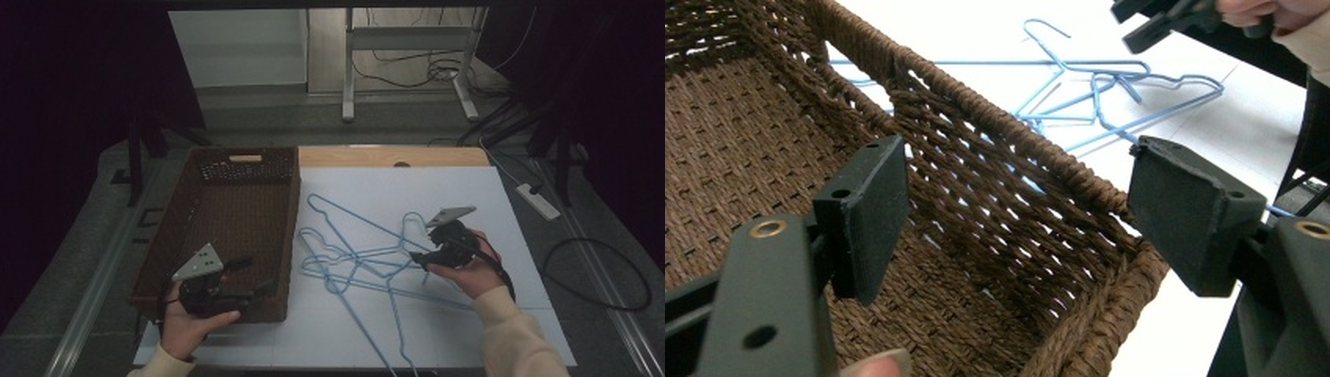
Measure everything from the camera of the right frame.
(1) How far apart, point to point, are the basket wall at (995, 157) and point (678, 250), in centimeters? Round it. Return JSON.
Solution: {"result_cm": 19}
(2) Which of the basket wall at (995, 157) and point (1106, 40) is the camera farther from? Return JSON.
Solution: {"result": "point (1106, 40)"}
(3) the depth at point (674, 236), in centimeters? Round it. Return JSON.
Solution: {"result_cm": 20}
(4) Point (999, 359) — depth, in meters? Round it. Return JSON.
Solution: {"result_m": 0.19}
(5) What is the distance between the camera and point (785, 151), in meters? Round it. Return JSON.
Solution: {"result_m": 0.25}
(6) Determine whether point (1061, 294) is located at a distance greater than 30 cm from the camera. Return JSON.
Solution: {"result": false}
